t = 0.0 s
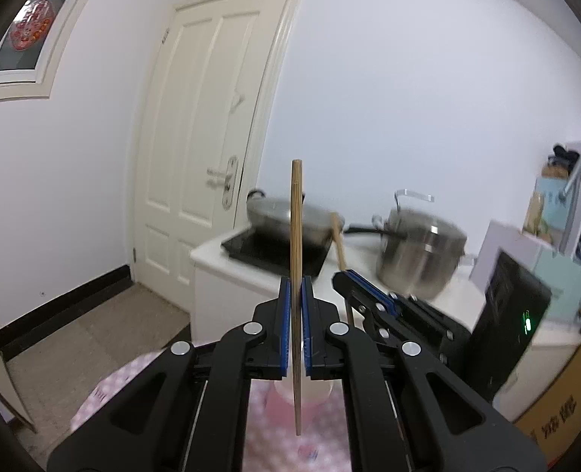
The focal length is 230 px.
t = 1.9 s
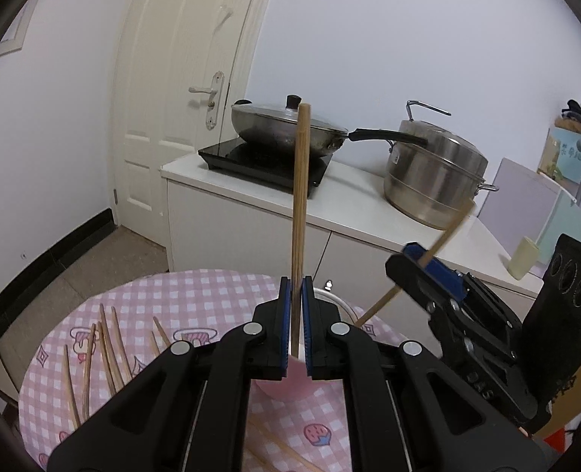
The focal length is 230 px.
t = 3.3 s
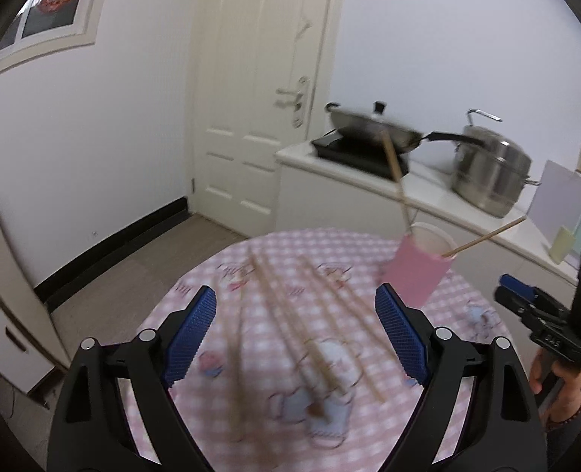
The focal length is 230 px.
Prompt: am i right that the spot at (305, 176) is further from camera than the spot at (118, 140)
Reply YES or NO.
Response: NO

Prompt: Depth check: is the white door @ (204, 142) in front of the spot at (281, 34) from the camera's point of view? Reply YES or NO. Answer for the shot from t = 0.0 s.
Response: NO

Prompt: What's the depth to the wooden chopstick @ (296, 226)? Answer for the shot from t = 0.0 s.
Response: 4 inches

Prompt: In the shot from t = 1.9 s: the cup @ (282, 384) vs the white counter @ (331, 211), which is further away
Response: the white counter

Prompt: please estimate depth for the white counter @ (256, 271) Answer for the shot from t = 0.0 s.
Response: 24 inches

